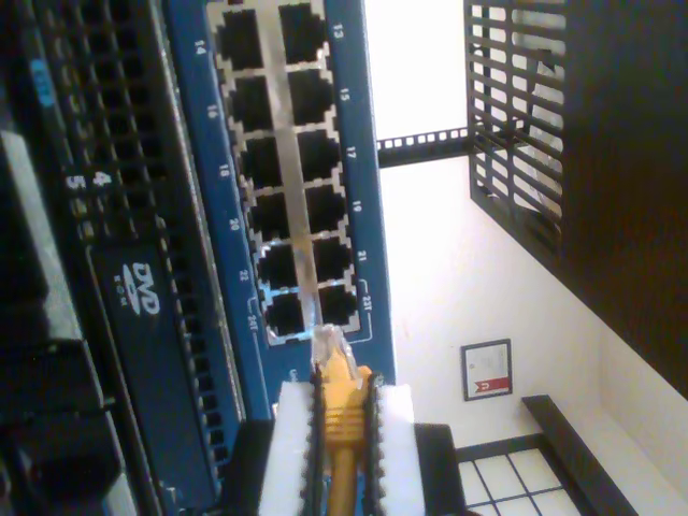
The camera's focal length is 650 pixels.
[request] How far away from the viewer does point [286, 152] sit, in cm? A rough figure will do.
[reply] roughly 16 cm
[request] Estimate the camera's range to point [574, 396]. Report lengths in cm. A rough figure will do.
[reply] roughly 339 cm
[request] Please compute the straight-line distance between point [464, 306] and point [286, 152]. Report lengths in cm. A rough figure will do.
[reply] roughly 292 cm
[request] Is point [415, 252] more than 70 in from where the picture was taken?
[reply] yes
